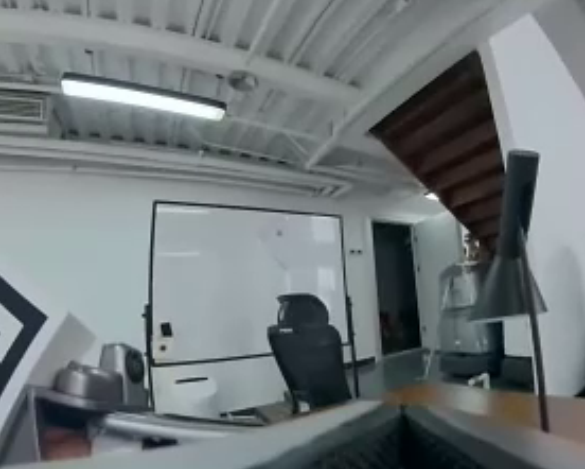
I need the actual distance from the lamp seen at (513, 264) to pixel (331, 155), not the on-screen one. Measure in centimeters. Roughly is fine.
roughly 336 centimeters
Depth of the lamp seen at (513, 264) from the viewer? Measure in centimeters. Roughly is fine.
roughly 39 centimeters
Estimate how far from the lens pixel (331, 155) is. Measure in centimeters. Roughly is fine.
roughly 362 centimeters
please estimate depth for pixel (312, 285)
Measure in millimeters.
roughly 2114 millimeters
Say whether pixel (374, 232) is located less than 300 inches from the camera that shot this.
yep
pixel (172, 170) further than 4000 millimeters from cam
nope
